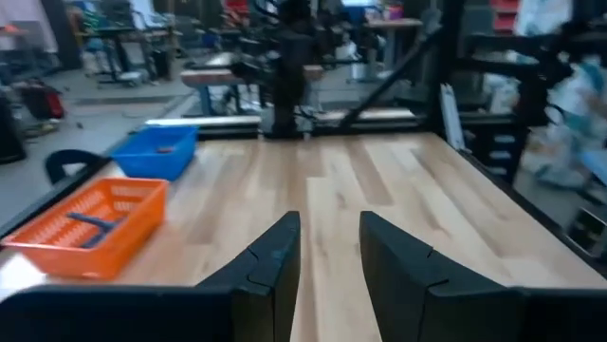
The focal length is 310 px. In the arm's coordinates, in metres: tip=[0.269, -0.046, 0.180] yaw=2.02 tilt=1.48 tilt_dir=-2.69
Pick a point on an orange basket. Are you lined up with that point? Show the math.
Orange basket: pixel (125, 199)
Going straight down, the gripper lands: below the image
Error right in the image: about -0.286 m
Error up in the image: about 0.307 m
Image right, in the arm's axes = (cos(yaw), sin(yaw)) = (cos(2.02), sin(2.02)) = (-0.434, 0.901)
Image up, in the arm's axes = (-sin(yaw), cos(yaw)) = (-0.901, -0.434)
Move = error right * image right + error up * image up = -0.286 * (-0.434, 0.901) + 0.307 * (-0.901, -0.434) = (-0.152, -0.391) m
Target = tip + move = (0.269, -0.046) + (-0.152, -0.391) = (0.117, -0.437) m
Distance to move = sqrt((-0.152)^2 + (-0.391)^2) = 0.420 m
Lined up (within 0.02 m)? 0.420 >= 0.02, so no
